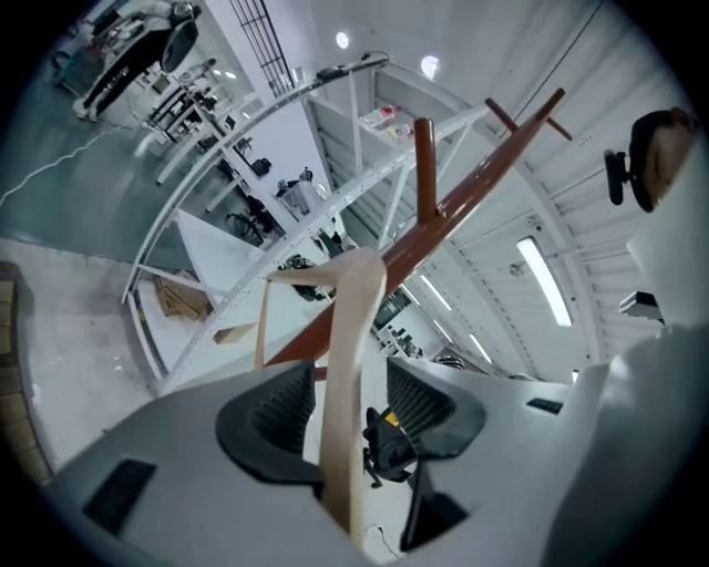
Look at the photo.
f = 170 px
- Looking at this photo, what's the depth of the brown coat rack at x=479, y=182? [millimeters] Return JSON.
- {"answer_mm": 143}
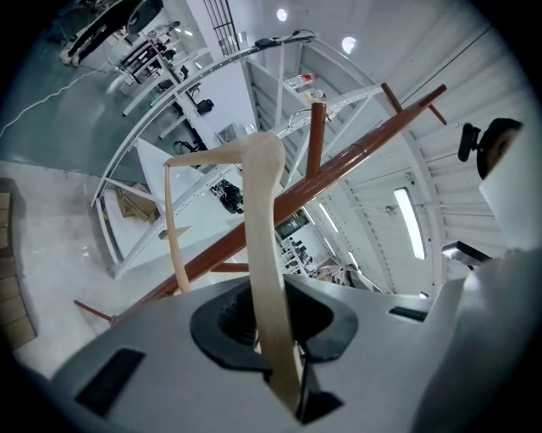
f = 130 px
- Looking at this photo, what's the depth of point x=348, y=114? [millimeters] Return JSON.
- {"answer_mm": 665}
